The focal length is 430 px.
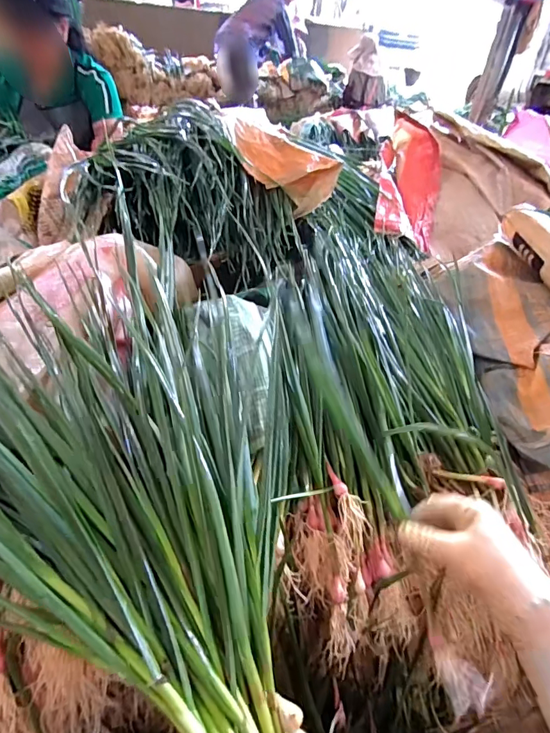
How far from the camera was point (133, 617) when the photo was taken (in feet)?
0.97

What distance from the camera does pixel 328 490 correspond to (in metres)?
0.48

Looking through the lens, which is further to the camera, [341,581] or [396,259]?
[396,259]

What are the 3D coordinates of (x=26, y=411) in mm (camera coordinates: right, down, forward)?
(-229, 41, 399)

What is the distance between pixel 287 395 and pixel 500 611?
11.27 inches

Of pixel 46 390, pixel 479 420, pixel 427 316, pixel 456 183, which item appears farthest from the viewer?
pixel 456 183

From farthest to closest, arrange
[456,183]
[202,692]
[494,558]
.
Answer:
[456,183] > [494,558] > [202,692]

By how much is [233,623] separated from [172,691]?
0.05 m

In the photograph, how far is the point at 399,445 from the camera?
0.52 meters

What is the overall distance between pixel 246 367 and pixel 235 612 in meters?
0.26

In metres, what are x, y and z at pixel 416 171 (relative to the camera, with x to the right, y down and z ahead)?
(0.355, -0.488, 1.083)

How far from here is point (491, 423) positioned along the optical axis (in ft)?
1.71

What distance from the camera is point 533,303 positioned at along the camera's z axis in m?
0.64

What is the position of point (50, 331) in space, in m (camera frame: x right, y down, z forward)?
(-0.235, -0.036, 0.453)

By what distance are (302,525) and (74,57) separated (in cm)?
170.9

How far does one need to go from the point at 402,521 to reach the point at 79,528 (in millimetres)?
278

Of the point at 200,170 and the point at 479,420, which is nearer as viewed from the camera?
the point at 479,420

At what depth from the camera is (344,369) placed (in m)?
0.57

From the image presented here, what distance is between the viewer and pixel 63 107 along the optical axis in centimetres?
150.1

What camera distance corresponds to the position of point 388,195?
916 millimetres

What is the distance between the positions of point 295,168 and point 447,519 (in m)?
0.64

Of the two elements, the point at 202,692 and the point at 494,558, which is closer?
the point at 202,692

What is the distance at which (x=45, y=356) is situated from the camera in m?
0.42
